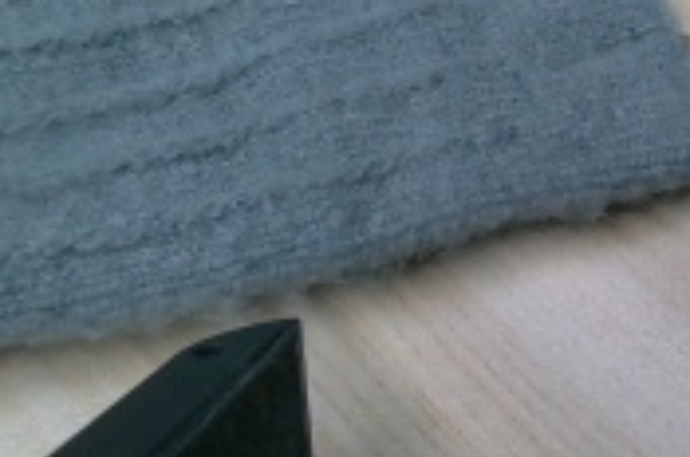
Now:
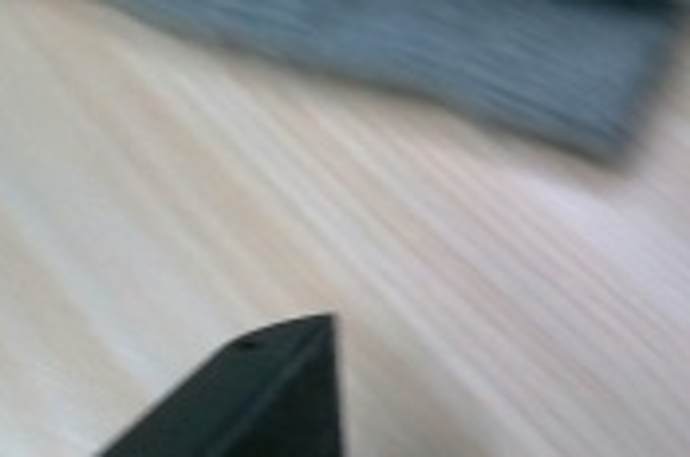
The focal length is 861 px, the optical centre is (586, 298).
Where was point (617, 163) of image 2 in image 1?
moved
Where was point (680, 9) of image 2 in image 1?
moved
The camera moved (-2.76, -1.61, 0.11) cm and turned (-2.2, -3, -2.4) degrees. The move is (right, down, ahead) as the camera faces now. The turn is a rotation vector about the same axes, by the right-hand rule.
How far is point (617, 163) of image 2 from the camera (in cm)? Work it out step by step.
Match in image 1: it moved, so can't triangulate
Depth ≈ 12.9 cm
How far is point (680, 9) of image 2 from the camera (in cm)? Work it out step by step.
Match in image 1: it moved, so can't triangulate
Depth ≈ 13.7 cm
